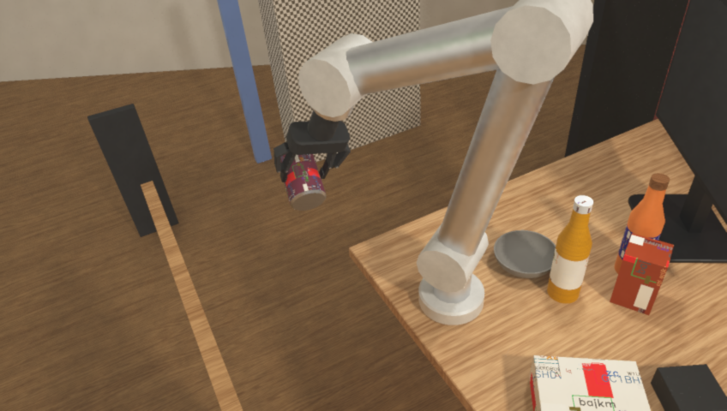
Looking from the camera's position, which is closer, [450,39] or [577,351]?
[450,39]

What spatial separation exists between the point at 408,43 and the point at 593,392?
595 mm

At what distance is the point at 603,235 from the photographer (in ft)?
3.909

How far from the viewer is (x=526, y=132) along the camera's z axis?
76.0 cm

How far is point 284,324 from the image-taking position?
2076 millimetres

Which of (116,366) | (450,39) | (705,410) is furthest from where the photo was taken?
(116,366)

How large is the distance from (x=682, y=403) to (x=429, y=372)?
3.605 ft

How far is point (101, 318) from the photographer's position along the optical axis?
2.167 m

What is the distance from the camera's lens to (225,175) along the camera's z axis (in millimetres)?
2879

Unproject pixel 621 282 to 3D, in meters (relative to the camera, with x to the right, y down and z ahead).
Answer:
(0.477, 0.142, 1.006)

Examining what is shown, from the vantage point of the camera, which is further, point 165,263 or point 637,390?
point 165,263

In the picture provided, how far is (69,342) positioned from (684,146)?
83.90 inches

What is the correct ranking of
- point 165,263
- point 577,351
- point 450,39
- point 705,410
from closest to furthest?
point 450,39 < point 705,410 < point 577,351 < point 165,263

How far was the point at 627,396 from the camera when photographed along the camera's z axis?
82.7 centimetres

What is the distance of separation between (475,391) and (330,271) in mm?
1391

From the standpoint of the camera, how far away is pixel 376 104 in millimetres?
2897

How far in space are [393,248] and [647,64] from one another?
1.368 m

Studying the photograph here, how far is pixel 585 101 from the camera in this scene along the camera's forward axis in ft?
6.283

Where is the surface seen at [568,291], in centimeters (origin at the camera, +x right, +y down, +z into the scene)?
(38.9, 16.3, 103.2)

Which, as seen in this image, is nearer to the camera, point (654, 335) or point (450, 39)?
point (450, 39)

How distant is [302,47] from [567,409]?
2.079 meters

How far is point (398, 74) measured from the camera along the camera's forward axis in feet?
2.543

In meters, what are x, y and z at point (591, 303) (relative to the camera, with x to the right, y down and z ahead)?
(0.440, 0.189, 1.050)
